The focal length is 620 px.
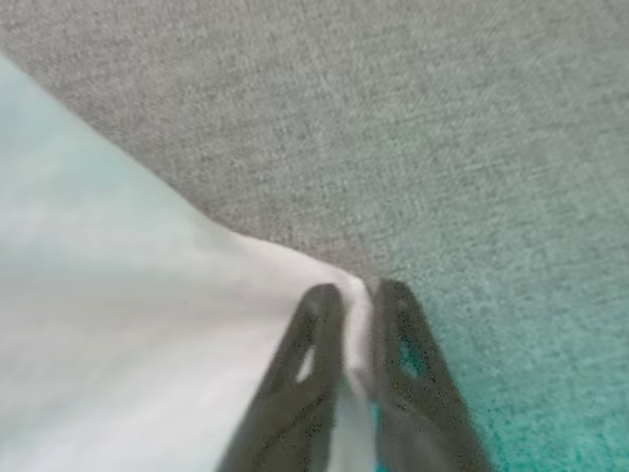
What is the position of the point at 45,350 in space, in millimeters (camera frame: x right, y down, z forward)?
(-43, 19, 102)

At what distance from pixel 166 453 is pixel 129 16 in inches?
3.51

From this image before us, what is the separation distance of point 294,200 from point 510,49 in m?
0.049

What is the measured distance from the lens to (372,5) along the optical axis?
0.122 meters

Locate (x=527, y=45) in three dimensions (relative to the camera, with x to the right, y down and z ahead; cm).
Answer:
(4.0, -3.5, 11.3)

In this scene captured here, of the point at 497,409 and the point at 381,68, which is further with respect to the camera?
the point at 381,68

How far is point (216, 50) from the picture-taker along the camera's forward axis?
0.125 metres

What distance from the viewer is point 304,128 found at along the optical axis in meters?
0.114

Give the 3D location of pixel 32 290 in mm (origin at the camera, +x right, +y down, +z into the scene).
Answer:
(-46, 9, 103)

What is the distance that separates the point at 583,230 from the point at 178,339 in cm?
6.8

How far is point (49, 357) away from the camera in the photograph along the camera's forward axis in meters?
0.102

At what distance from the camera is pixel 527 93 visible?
4.29 inches

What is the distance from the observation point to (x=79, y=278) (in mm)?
102

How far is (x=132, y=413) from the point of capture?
0.097 m

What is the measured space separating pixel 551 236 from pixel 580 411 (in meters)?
0.028

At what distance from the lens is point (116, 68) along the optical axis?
127mm

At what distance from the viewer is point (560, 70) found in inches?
4.32

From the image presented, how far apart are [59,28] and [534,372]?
117 millimetres

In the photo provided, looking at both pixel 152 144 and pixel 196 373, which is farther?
pixel 152 144

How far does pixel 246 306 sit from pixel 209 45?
57 millimetres
